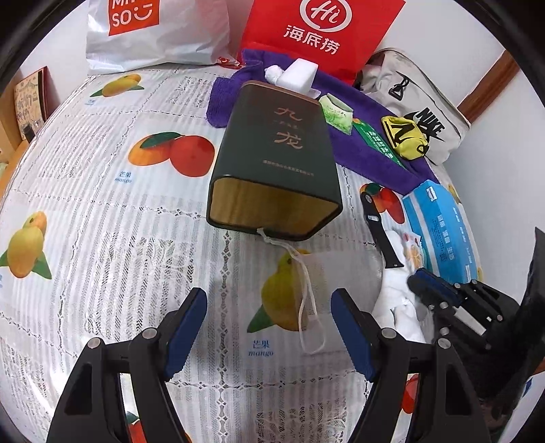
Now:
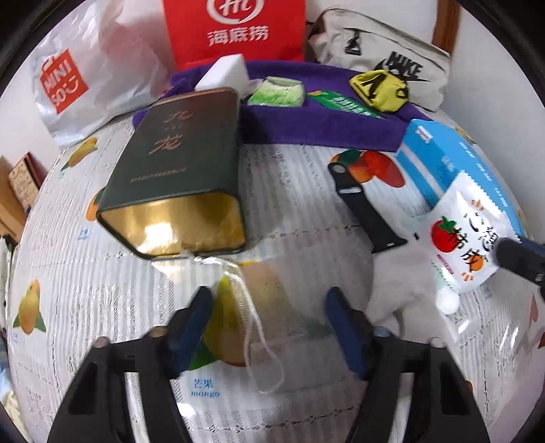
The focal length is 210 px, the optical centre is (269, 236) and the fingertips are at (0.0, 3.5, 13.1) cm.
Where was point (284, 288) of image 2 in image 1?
[327, 277]
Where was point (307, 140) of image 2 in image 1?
[349, 164]
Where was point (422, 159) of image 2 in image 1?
[423, 210]
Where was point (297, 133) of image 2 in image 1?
[344, 157]
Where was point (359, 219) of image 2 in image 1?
[376, 240]
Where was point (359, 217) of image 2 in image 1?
[376, 239]
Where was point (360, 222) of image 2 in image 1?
[375, 242]
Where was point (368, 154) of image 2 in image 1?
[384, 190]
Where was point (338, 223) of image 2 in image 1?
[360, 238]
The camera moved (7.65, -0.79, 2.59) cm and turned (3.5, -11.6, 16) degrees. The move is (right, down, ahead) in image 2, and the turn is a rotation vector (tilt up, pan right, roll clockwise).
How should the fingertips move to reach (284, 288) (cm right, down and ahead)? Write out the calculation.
Same point in image 1: (327, 277)
Lens distortion: small
Corrected for the turn = (327, 277) rotated by (-3.5, 11.6, -16) degrees = (389, 269)
Disparity in x = 389 − 284 = 105 px
Pixels from centre = 389 − 269 = 120 px
Depth = (focal length × move right − pixels from centre × move ahead) / disparity = (210 × 7.65 − 120 × 2.59) / 105 = (1606.5 − 310.8) / 105 = 1295.7 / 105 = 12.3 cm
Right of the camera = (x − centre x) × depth / focal length = (284 − 269) × 12.3 / 210 = 0.9 cm
Down from the camera = (y − centre y) × depth / focal length = (288 − 236) × 12.3 / 210 = 3.0 cm
From the fingertips = (right, down, depth) − fingertips = (0.9, 3.0, 12.3) − (0.0, 3.5, 13.1) = (0.9, -0.5, -0.8) cm
Between the fingers? yes
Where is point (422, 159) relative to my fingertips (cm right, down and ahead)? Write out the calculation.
Same point in image 1: (423, 210)
Lens distortion: too large to triangulate
Estimated depth ≈ 15.1 cm
Right of the camera ≈ 14.7 cm
Down from the camera ≈ -7.5 cm
From the fingertips = (right, down, depth) − fingertips = (14.7, -7.5, 15.1) − (0.0, 3.5, 13.1) = (14.7, -11.0, 2.0) cm
Between the fingers? no
